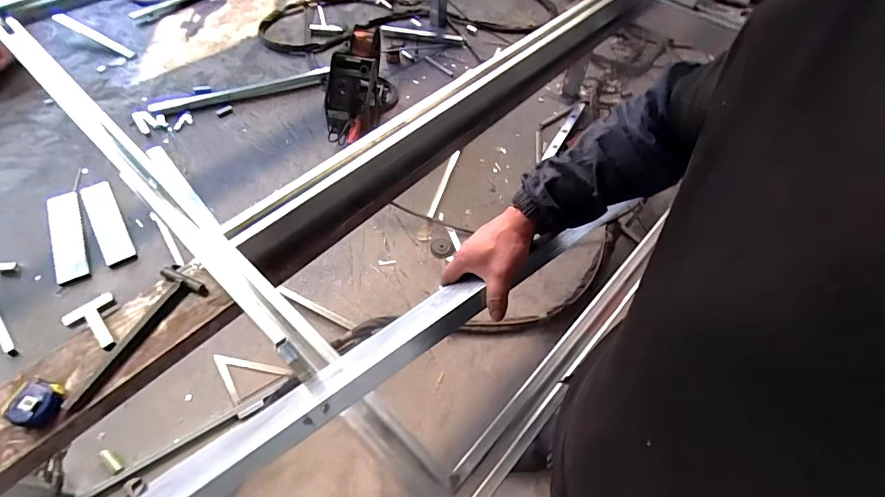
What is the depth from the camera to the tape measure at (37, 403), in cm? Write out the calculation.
Opposite edges: (51, 382), (20, 426)
True size across the view: about 8.9 cm
Apparent size = sqrt((51 - 20)^2 + (426 - 382)^2) = 54 px
Focal length: about 440 px
Distance from the camera = focal length * true size / apparent size = 440 * 8.9 / 54 = 72.5 cm
